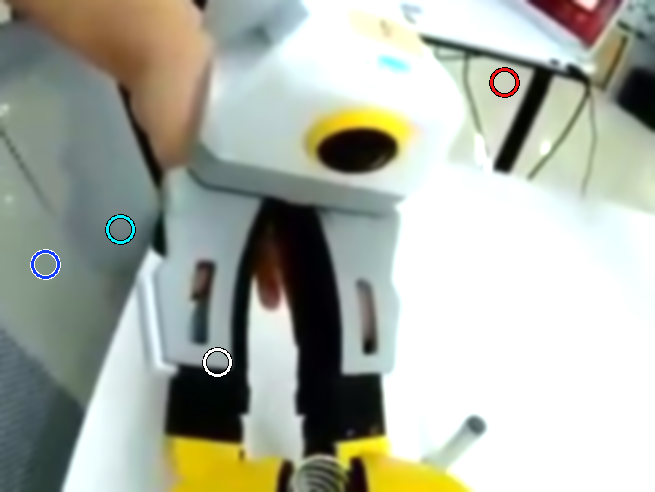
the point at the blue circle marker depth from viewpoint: 26.1 centimetres.
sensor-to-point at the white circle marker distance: 14.4 centimetres.
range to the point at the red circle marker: 333.9 centimetres.
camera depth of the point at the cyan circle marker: 33.4 centimetres.
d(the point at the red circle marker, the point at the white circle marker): 367.7 centimetres.
